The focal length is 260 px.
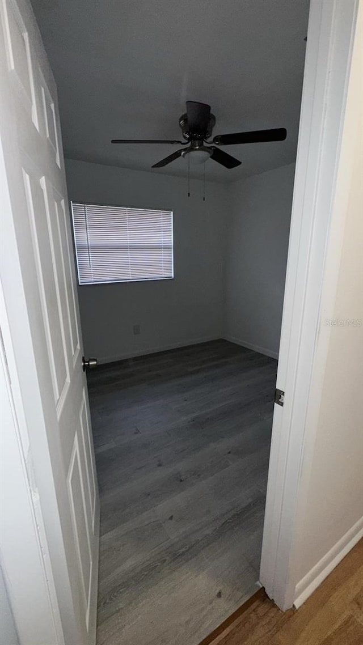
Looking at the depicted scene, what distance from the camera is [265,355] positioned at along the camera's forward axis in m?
3.77

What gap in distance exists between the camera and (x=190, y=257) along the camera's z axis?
12.9 feet

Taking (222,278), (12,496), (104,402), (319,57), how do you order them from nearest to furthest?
(12,496)
(319,57)
(104,402)
(222,278)

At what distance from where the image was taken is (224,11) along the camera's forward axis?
1.14m

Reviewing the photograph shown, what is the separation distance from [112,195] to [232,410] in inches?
111

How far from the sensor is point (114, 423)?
228cm

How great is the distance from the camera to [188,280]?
3.98 metres

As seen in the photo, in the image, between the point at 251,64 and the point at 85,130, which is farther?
the point at 85,130

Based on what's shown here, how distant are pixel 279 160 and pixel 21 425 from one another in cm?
354

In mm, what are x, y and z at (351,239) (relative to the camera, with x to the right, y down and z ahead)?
(510, -250, 783)

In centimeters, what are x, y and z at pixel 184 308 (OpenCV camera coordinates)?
(5, -22, 405)

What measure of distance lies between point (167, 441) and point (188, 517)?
64 centimetres

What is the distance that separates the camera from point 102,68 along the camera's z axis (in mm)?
1471

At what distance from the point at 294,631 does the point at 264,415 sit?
1421 mm

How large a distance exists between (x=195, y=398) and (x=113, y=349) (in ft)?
4.78

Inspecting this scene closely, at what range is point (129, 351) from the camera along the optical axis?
12.1 feet

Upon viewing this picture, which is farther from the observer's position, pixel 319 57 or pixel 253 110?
pixel 253 110

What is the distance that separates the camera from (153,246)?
3580 millimetres

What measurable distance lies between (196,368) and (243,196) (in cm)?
257

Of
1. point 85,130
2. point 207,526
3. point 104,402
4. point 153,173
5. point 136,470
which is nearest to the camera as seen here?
point 207,526

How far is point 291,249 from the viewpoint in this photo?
0.79 m

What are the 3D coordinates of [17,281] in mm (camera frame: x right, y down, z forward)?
(-278, -69, 441)
